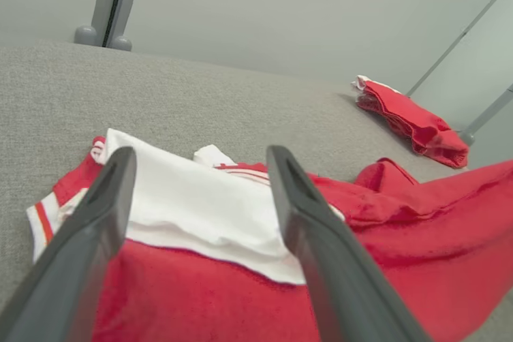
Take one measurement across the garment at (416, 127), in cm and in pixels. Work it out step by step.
Actual size ≈ 19.4 cm
Endpoints: (352, 86), (466, 160)
Size in pixels = sqrt((466 - 352)^2 + (160 - 86)^2) = 136 px
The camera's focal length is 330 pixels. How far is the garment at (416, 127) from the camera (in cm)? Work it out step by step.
Depth = focal length * actual size / size in pixels = 330 * 19.4 / 136 = 47.1 cm
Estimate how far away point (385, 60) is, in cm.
93.9
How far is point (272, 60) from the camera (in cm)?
82.1
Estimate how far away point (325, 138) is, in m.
0.37
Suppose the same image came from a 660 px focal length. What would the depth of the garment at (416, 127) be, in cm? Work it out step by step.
Depth = focal length * actual size / size in pixels = 660 * 19.4 / 136 = 94.1 cm
